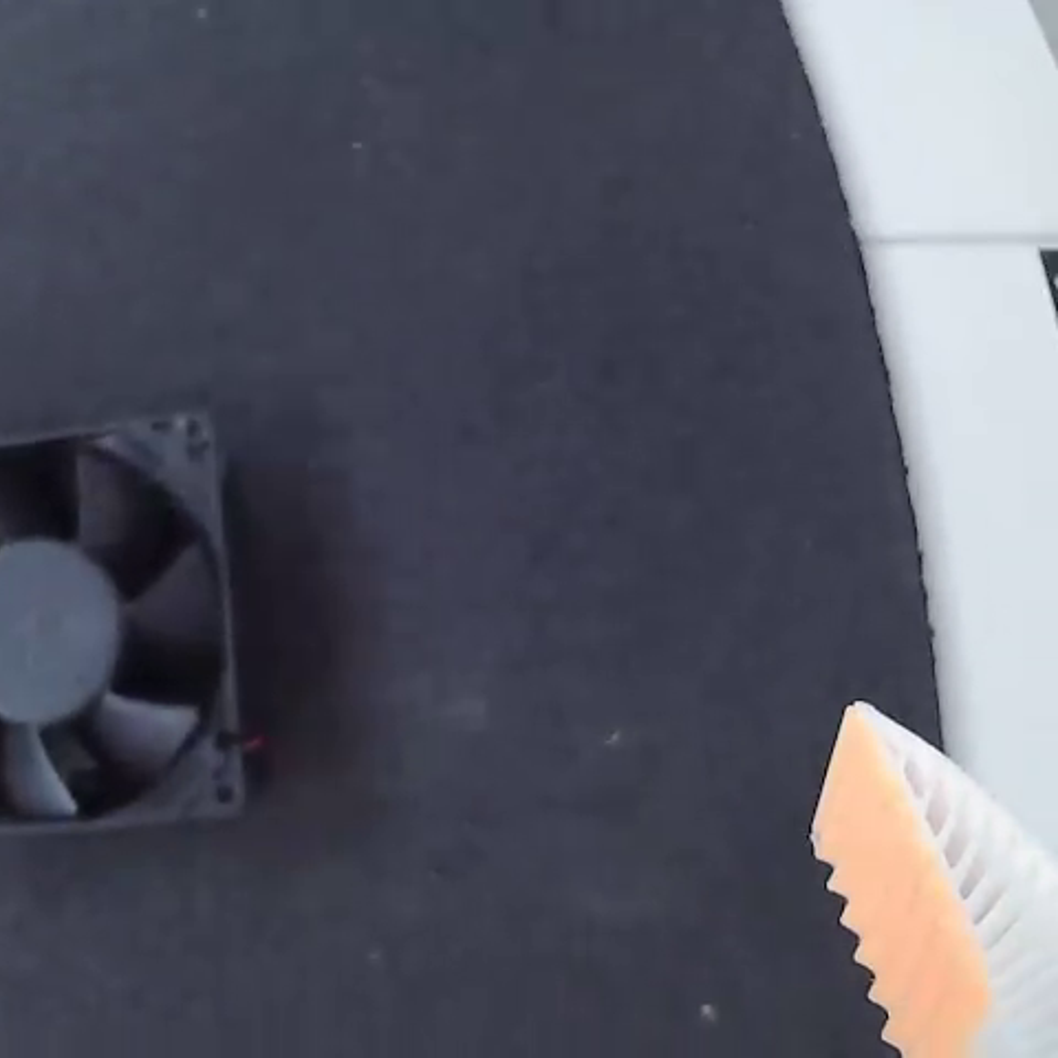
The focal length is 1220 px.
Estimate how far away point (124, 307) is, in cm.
32.5
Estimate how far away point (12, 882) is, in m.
0.298
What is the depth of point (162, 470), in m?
0.291
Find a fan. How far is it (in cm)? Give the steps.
Pixel: (47, 574)
Endpoints: (33, 443), (63, 819)
Span in the image = sqrt((63 - 33)^2 + (819 - 443)^2) = 377 px
Physical span: about 9.2 cm
Depth = focal length * physical span / span in the image = 1220 * 9.2 / 377 = 29.8 cm
